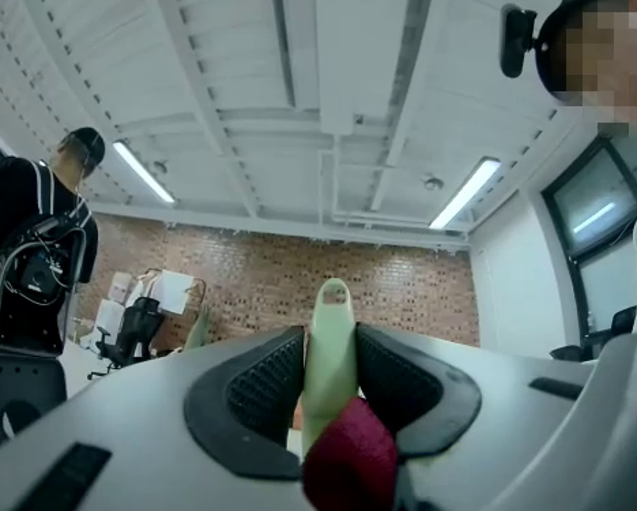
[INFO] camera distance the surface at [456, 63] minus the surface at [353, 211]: -1.68 m.
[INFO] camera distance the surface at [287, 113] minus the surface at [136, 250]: -1.41 m.
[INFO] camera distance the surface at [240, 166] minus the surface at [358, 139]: 0.56 m.
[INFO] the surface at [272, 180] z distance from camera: 2.62 m.
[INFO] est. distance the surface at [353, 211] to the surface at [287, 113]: 1.45 m.
